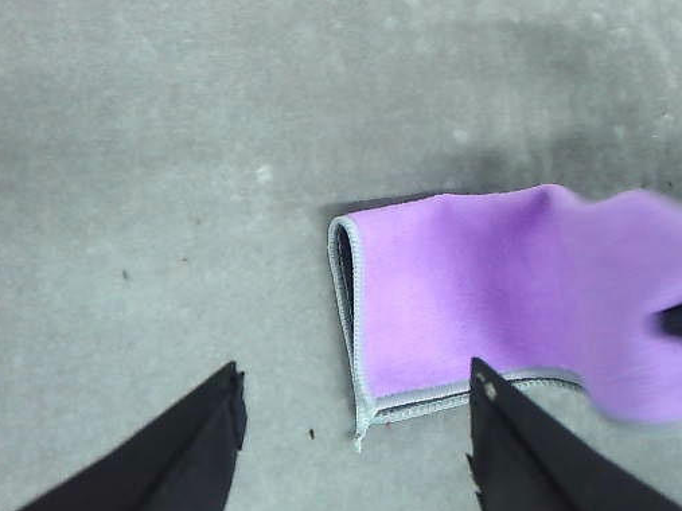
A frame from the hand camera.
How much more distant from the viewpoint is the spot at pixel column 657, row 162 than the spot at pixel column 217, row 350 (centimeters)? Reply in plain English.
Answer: 11.8 centimeters.
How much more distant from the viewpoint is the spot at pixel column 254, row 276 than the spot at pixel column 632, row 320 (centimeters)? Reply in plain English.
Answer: 6.0 centimeters.
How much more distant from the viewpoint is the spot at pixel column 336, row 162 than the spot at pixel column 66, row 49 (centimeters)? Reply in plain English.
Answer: 4.5 centimeters.
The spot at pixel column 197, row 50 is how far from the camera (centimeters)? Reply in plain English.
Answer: 32.1 centimeters from the camera.
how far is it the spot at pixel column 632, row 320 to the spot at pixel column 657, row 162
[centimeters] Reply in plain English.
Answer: Roughly 21.8 centimeters.
